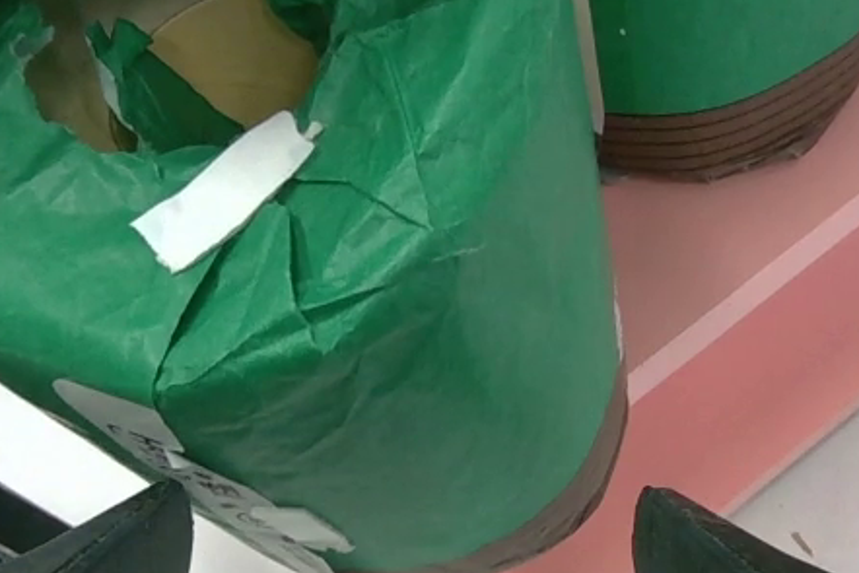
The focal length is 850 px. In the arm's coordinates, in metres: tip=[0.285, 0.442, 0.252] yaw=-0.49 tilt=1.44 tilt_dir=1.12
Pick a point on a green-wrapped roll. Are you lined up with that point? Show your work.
Green-wrapped roll: pixel (733, 16)
Going straight down, the gripper lands at: (409, 506)
Error right in the picture ≈ 0.076 m
Error up in the picture ≈ 0.111 m
Picture right, in the arm's axes = (cos(yaw), sin(yaw)) = (cos(-0.49), sin(-0.49)) = (0.882, -0.471)
Picture up, in the arm's axes = (-sin(yaw), cos(yaw)) = (0.471, 0.882)
Move = error right × picture right + error up × picture up = 0.076 × (0.882, -0.471) + 0.111 × (0.471, 0.882) = (0.119, 0.062) m
Goal = tip + move = (0.285, 0.442) + (0.119, 0.062) = (0.404, 0.504) m
Length of the move = √(0.119² + 0.062²) = 0.134 m
Lined up (within 0.02 m)? 0.134 ≥ 0.02, so no
